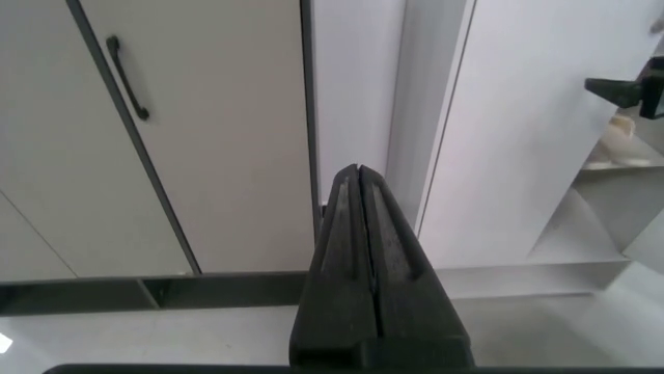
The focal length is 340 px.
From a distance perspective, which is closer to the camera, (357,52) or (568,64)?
(568,64)

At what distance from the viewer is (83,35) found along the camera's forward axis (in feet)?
1.328

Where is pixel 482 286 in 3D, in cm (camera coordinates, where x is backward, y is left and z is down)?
(-85.4, -38.2, 23.7)

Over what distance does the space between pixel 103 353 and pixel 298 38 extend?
2.605 ft

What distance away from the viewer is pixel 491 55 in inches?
17.27

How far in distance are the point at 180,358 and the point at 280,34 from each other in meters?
0.703

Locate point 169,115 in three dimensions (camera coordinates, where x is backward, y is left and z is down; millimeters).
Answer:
(-474, 229, -108)

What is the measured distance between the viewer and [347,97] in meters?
0.772

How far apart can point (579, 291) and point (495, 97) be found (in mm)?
664

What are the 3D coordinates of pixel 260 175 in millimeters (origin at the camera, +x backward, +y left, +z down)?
(-557, 117, -29)

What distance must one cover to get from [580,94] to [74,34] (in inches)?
26.60

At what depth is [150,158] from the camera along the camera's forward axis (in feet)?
1.719

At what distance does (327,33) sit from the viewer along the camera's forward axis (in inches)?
26.37

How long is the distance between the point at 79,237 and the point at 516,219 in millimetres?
834

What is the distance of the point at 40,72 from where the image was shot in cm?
42.8

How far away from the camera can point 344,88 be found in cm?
75.7

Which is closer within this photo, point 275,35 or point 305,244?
point 275,35

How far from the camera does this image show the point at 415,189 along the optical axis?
0.650 meters

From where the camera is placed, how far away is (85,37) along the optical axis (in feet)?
1.336

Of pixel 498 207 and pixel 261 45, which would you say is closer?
pixel 261 45

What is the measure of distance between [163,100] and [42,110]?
0.563 feet
